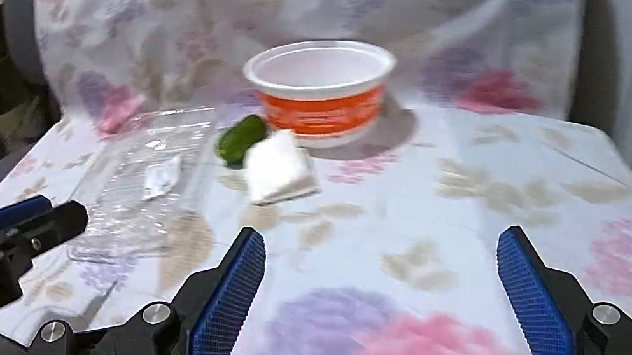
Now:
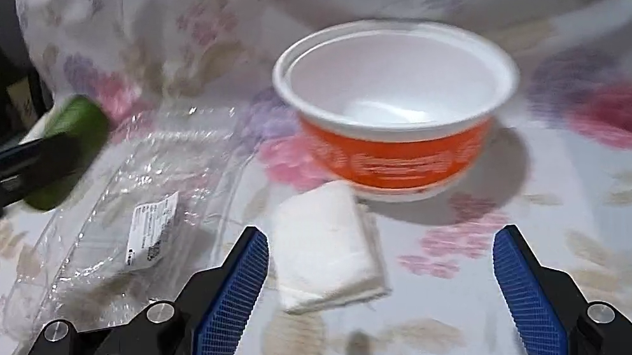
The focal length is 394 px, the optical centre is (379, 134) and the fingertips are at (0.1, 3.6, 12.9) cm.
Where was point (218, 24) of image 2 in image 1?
[205, 46]
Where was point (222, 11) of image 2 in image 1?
[208, 37]
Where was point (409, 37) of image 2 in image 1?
[332, 50]
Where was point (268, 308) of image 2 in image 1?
[243, 205]
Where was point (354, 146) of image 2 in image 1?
[293, 105]
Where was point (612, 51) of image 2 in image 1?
[477, 48]
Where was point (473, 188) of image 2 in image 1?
[376, 141]
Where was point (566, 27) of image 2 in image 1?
[441, 35]
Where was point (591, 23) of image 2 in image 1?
[459, 29]
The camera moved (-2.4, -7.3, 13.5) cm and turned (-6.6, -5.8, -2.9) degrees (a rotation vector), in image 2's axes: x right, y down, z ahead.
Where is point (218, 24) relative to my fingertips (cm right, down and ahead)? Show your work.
Same point in image 1: (205, 46)
Lens distortion: too large to triangulate
Estimated depth ≈ 29.7 cm
Right of the camera ≈ -13.3 cm
Down from the camera ≈ -9.1 cm
From the fingertips = (right, down, depth) - fingertips = (-13.3, -9.1, 29.7) - (0.1, 3.6, 12.9) = (-13.4, -12.7, 16.8) cm
Between the fingers? no
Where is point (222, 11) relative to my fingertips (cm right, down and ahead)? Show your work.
Same point in image 1: (208, 37)
Lens distortion: too large to triangulate
Estimated depth ≈ 29.1 cm
Right of the camera ≈ -12.8 cm
Down from the camera ≈ -10.0 cm
From the fingertips = (right, down, depth) - fingertips = (-12.8, -10.0, 29.1) - (0.1, 3.6, 12.9) = (-12.9, -13.6, 16.2) cm
Between the fingers? no
